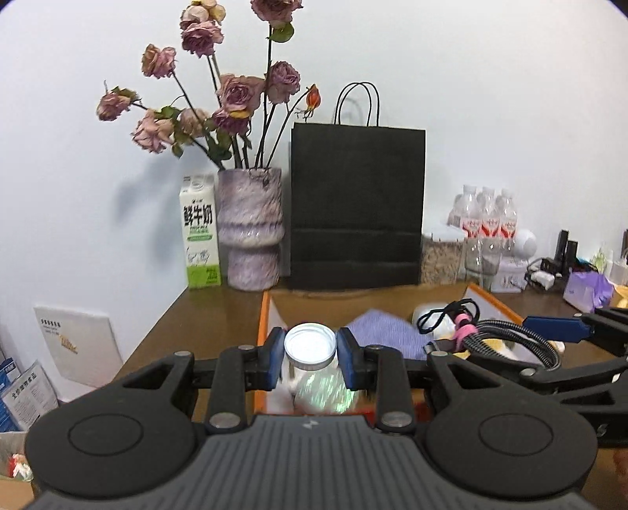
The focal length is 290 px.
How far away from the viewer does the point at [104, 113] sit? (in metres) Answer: 0.373 m
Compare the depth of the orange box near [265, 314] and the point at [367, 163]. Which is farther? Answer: the point at [367, 163]
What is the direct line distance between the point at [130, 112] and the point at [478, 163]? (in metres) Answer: 0.872 m
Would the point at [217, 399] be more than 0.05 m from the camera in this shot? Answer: yes
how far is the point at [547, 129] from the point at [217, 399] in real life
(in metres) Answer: 0.948 m
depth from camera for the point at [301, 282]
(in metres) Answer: 0.568 m
